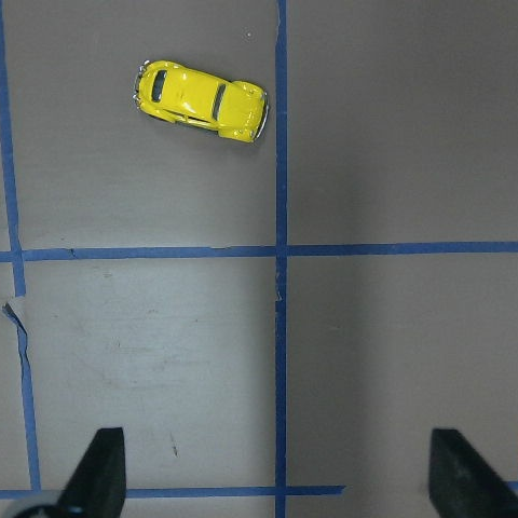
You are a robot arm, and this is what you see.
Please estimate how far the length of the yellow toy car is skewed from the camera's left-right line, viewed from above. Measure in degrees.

15

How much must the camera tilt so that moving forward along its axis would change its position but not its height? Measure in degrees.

81

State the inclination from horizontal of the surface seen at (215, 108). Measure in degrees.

12

